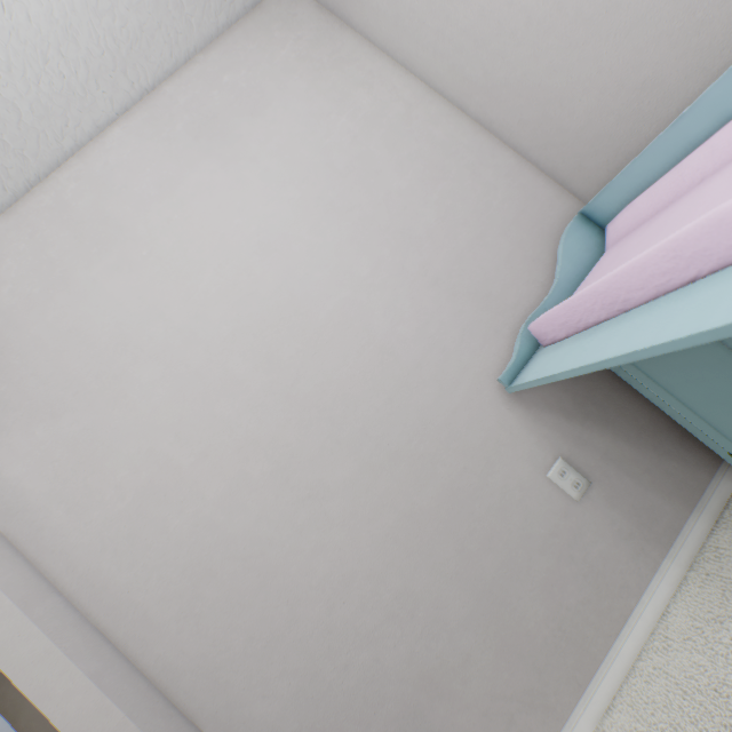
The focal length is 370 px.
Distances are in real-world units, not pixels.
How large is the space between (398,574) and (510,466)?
0.49 meters

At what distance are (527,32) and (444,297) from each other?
2.66 feet

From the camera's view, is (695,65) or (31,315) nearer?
(695,65)

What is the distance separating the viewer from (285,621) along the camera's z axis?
1081 millimetres

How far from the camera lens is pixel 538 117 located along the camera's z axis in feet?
4.15

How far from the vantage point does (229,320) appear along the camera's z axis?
1239 millimetres

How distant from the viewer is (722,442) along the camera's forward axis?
108cm

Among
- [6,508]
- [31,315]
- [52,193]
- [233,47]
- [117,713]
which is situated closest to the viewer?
[117,713]

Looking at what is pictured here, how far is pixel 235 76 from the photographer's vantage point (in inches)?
55.9

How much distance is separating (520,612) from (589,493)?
43 centimetres

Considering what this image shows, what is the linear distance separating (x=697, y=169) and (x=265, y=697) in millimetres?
1781

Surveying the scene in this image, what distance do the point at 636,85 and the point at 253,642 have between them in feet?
6.30

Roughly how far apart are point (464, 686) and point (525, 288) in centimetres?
128

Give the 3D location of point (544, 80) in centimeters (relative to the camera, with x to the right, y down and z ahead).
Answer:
(57, -91, 116)

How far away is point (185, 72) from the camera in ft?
4.62

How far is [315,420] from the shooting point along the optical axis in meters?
1.19

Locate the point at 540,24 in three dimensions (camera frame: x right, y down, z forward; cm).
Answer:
(50, -99, 106)

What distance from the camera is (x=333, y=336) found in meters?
1.25

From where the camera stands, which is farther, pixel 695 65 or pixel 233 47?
pixel 233 47

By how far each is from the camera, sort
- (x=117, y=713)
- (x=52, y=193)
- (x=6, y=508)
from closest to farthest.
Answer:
(x=117, y=713) → (x=6, y=508) → (x=52, y=193)

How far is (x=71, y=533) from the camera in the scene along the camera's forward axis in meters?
1.09

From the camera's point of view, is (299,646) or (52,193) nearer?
(299,646)

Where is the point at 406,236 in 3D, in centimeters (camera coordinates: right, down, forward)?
(15, -47, 133)
